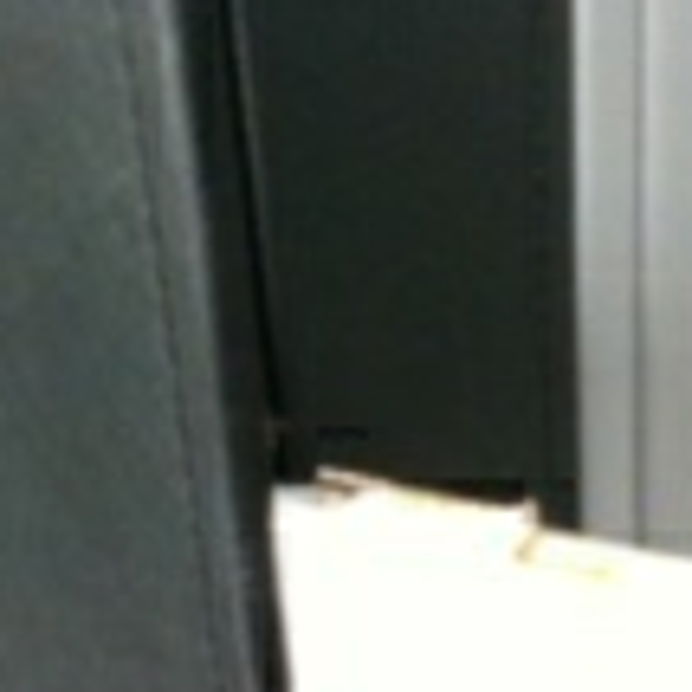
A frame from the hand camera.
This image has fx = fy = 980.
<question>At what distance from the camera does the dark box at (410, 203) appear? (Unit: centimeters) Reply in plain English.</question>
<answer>Along the camera's viewing axis, the dark box at (410, 203) is 8.9cm out.</answer>
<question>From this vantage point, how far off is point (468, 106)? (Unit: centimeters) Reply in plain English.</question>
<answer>The distance between the lens and point (468, 106) is 9.3cm.</answer>
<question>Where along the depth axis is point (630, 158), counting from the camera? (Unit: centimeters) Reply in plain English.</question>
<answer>Point (630, 158) sits 10.5cm from the camera.</answer>
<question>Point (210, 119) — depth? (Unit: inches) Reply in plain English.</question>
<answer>Point (210, 119) sits 3.0in from the camera.</answer>
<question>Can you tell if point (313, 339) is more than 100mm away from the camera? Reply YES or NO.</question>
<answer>NO</answer>
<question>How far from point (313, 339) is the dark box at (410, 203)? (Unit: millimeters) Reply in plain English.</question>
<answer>The vector from the dark box at (410, 203) to point (313, 339) has a length of 16mm.</answer>
